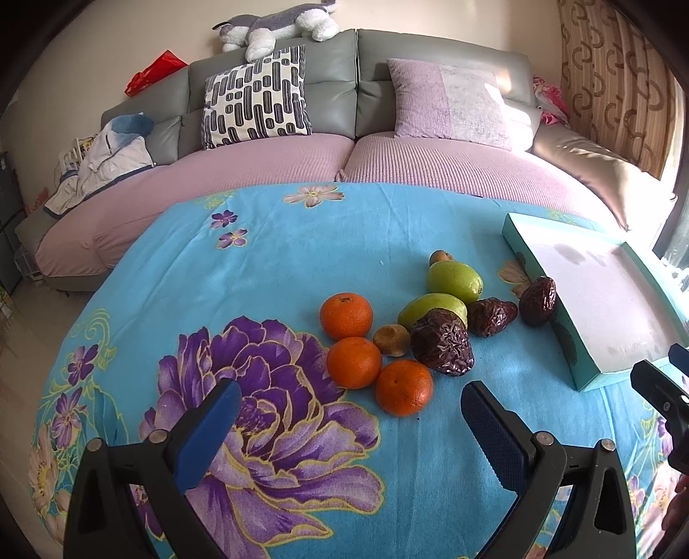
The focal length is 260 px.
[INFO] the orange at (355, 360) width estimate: 3.4 cm
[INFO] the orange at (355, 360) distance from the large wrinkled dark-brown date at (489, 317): 10.7 cm
